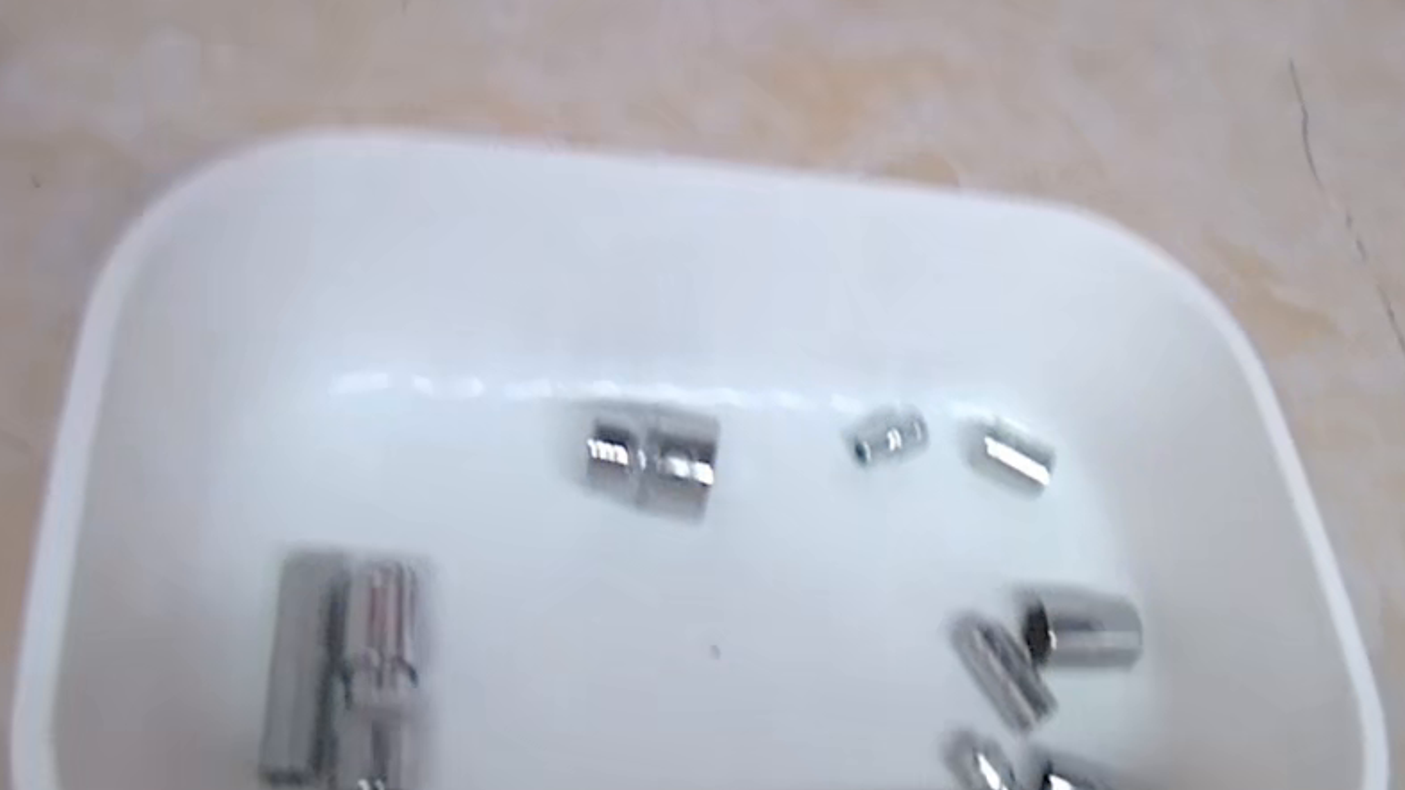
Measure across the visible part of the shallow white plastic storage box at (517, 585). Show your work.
Real size ≈ 24.6 cm
Edges: (33, 585), (1341, 585)
Size in the image = 1341 - 33 = 1308 px
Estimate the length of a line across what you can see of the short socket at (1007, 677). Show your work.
Real size ≈ 3.0 cm
Edges: (966, 615), (1037, 722)
Size in the image = √((1037 - 966)² + (722 - 615)²) = 128 px
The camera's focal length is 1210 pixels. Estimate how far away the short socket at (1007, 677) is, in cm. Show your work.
Depth = focal length · real size / size in the image = 1210 · 3.0 / 128 = 28.4 cm
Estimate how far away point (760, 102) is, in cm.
37.9
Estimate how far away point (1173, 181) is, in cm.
41.6
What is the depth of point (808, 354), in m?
0.309
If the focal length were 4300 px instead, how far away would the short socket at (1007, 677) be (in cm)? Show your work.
Depth = focal length · real size / size in the image = 4300 · 3.0 / 128 = 100.8 cm
